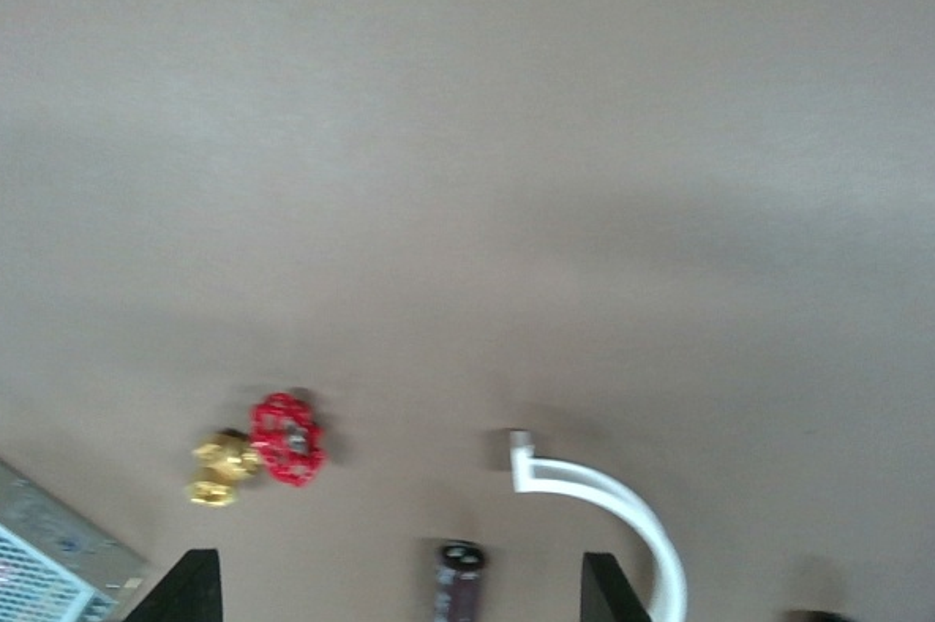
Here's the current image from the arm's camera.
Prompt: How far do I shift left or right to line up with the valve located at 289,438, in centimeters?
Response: left: 6.9 centimeters

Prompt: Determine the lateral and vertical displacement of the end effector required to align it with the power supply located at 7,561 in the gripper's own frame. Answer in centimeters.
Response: left: 24.5 centimeters; down: 7.7 centimeters

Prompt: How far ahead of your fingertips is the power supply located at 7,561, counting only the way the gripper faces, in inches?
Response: 7.4 inches

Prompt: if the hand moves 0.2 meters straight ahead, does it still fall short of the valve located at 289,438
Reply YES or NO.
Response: NO

